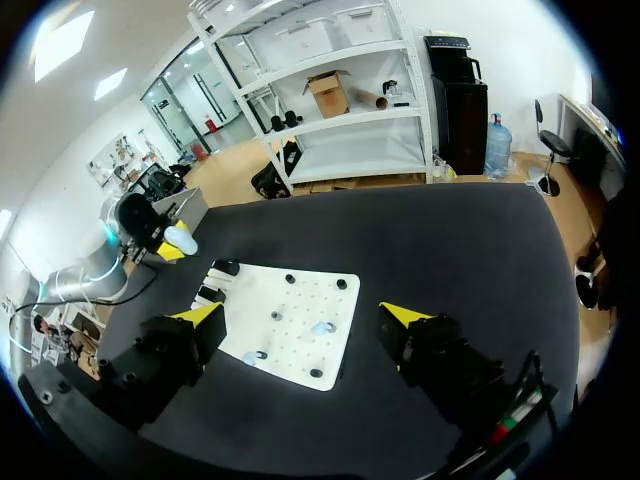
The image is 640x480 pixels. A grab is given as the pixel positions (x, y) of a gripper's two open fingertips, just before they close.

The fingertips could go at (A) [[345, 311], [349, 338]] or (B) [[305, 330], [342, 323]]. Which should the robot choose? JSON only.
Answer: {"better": "B", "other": "misses"}

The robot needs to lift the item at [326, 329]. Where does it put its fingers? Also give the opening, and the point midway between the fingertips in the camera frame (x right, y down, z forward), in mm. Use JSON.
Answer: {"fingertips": [[323, 317], [325, 339]], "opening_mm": 30, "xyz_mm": [21, 118, 243]}

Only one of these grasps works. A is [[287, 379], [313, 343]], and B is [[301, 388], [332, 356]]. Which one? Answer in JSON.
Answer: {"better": "B", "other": "misses"}

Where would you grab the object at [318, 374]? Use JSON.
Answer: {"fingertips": [[308, 383], [325, 362]]}

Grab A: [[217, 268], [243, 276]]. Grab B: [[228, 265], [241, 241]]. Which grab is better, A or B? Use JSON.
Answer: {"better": "A", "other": "finger_hits_object"}

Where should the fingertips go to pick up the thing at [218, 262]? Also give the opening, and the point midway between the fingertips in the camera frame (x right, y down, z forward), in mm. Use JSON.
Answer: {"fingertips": [[216, 273], [245, 268]], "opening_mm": 71, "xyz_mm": [-144, 71, 374]}

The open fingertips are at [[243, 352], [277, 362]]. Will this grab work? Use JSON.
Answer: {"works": true}

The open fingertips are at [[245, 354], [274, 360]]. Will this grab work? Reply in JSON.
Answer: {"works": true}

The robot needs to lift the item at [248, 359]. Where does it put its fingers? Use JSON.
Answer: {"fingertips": [[250, 351], [269, 368]]}

